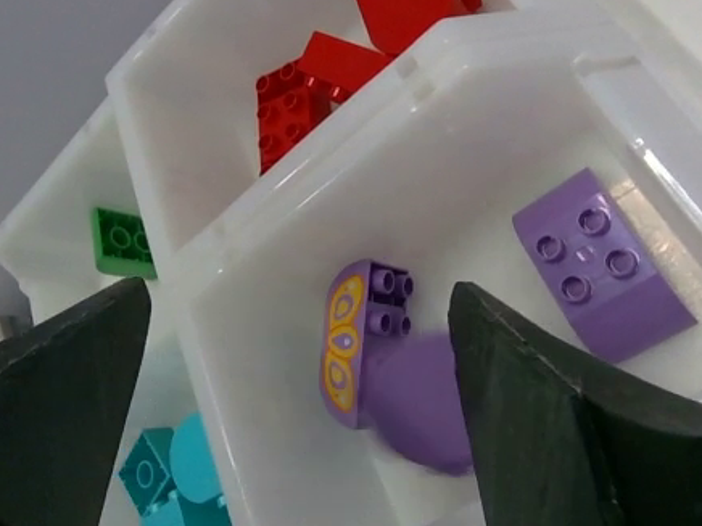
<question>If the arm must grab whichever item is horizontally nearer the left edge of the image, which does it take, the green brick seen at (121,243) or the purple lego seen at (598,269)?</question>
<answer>the green brick</answer>
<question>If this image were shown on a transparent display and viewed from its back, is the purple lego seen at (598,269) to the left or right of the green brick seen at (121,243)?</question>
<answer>left</answer>
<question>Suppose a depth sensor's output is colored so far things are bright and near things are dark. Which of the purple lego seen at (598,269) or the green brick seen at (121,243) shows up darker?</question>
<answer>the purple lego</answer>
